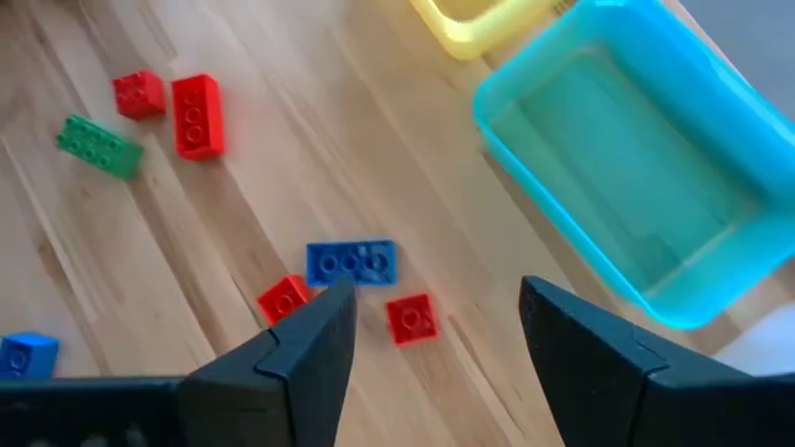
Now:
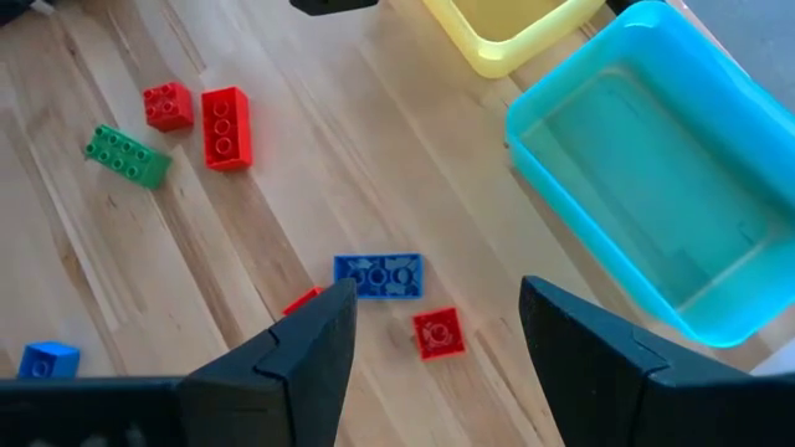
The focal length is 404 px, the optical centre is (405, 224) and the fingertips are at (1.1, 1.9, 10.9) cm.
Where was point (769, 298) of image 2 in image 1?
[737, 278]
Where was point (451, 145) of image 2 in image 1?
[423, 129]
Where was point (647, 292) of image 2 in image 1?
[612, 275]
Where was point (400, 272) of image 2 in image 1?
[373, 258]
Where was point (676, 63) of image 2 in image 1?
[648, 44]
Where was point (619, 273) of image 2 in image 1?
[588, 257]
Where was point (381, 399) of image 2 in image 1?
[358, 386]
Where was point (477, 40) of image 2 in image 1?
[444, 22]
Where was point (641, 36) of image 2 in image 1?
[614, 16]
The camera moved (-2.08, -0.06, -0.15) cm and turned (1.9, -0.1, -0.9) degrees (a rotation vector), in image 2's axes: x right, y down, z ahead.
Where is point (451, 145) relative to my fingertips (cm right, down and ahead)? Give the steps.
Same point in image 1: (423, 129)
Lens distortion: small
Without the rotation = (423, 129) rotated by (-1.9, 0.1, 0.9) degrees = (425, 143)
Disparity in x = 425 - 451 = -26 px
Pixels from centre = 425 - 405 = 20 px
Depth = (focal length * move right - pixels from centre * move ahead) / disparity = (404 * (-2.08) - 20 * (-0.15)) / (-26) = (-840.32 - (-3)) / (-26) = -837.32 / (-26) = 32.2 cm
Right of the camera = (x - centre x) * depth / focal length = (451 - 405) * 32.2 / 404 = 3.7 cm
Down from the camera = (y - centre y) * depth / focal length = (145 - 224) * 32.2 / 404 = -6.3 cm
Offset = (right, down, depth) - fingertips = (3.7, -6.3, 32.2) - (1.1, 1.9, 10.9) = (2.6, -8.2, 21.3) cm
Between the fingers? no
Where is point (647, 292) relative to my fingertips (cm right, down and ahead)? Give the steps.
Same point in image 1: (612, 275)
Lens distortion: small
Without the rotation = (612, 275) rotated by (-1.9, 0.1, 0.9) degrees = (613, 292)
Disparity in x = 613 - 647 = -34 px
Pixels from centre = 613 - 405 = 208 px
Depth = (focal length * move right - pixels from centre * move ahead) / disparity = (404 * (-2.08) - 208 * (-0.15)) / (-34) = (-840.32 - (-31.2)) / (-34) = -809.12 / (-34) = 23.8 cm
Right of the camera = (x - centre x) * depth / focal length = (647 - 405) * 23.8 / 404 = 14.3 cm
Down from the camera = (y - centre y) * depth / focal length = (292 - 224) * 23.8 / 404 = 4.0 cm
Offset = (right, down, depth) - fingertips = (14.3, 4.0, 23.8) - (1.1, 1.9, 10.9) = (13.2, 2.1, 12.9) cm
Between the fingers? no
